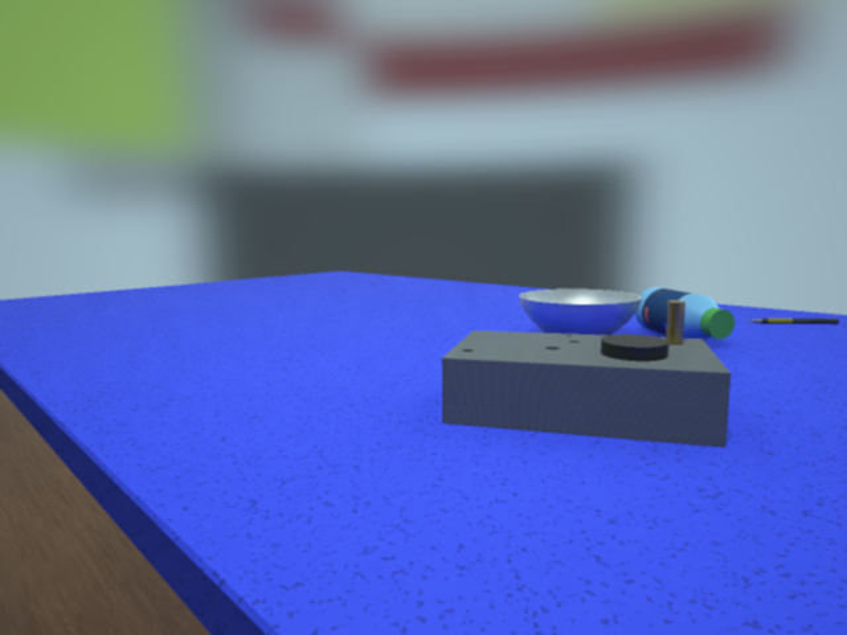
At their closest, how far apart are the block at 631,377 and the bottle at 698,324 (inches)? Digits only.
6.9
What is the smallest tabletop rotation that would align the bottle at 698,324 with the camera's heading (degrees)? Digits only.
13
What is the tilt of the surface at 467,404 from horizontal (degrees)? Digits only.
90
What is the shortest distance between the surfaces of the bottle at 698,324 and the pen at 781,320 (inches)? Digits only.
4.2
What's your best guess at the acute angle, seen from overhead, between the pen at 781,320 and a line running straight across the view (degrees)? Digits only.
8
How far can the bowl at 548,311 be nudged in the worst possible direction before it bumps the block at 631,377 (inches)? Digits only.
5.4
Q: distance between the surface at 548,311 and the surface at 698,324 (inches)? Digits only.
6.0
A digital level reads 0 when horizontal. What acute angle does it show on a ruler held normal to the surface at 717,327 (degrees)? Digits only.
1
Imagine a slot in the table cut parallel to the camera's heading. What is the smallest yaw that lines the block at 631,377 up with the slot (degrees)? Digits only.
73
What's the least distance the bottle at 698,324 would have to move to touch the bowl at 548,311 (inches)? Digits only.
1.0
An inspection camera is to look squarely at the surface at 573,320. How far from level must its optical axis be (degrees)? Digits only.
34
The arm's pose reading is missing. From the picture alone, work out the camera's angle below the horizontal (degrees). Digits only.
9
